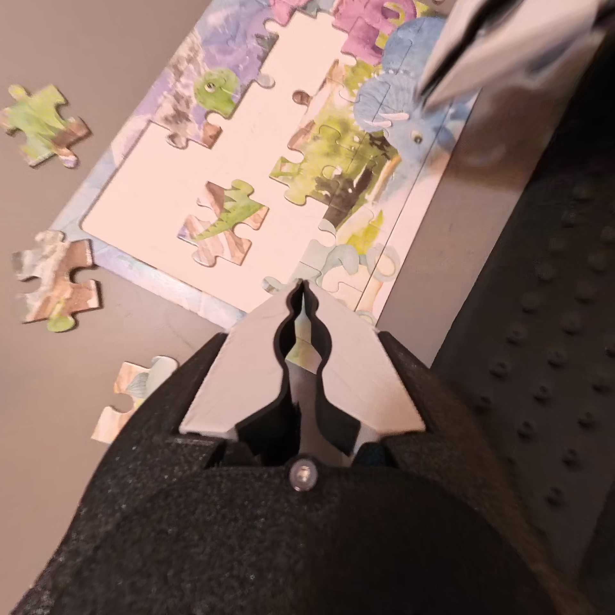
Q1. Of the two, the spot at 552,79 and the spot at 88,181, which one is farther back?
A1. The spot at 552,79.

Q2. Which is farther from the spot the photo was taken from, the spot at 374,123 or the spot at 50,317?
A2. The spot at 374,123.

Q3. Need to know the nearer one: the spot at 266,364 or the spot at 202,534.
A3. The spot at 202,534.

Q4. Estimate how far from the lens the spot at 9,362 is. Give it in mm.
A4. 155 mm.

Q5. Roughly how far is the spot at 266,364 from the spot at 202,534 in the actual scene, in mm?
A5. 44 mm.

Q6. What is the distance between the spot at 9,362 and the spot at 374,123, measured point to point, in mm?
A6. 287 mm.

